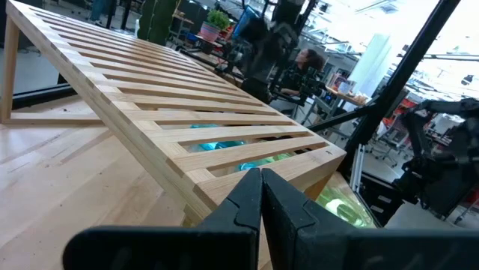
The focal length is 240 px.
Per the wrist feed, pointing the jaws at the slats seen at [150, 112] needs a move up.
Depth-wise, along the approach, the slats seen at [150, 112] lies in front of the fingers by 68mm.
